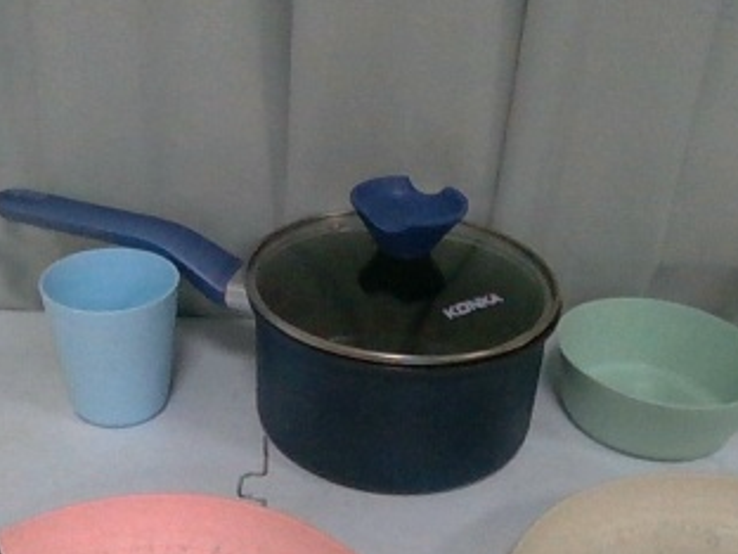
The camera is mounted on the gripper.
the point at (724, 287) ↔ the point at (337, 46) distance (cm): 31.0
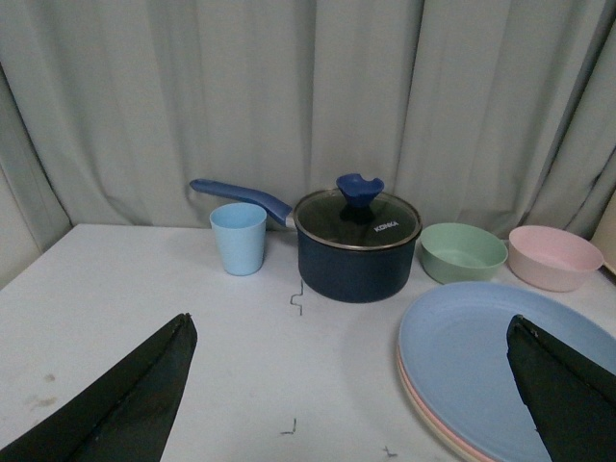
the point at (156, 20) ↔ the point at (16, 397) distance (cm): 44.0
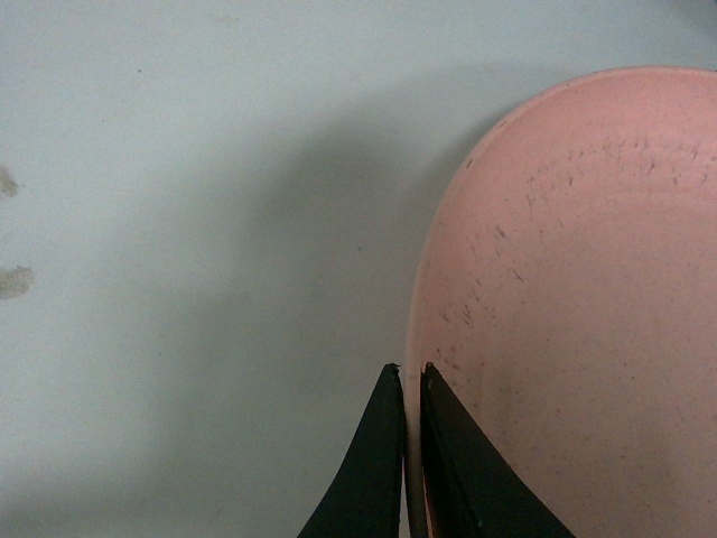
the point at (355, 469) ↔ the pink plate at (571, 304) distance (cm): 9.4
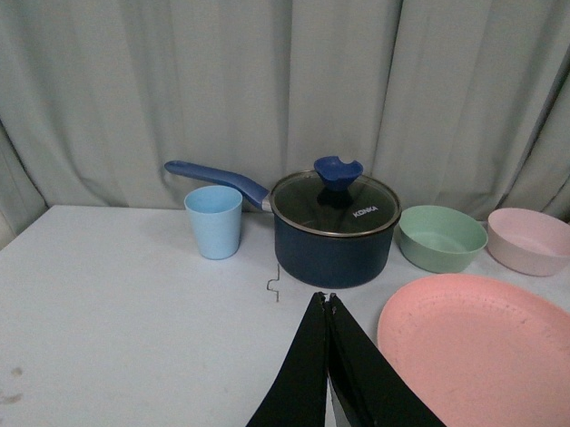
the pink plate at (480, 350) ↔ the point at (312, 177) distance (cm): 29.3
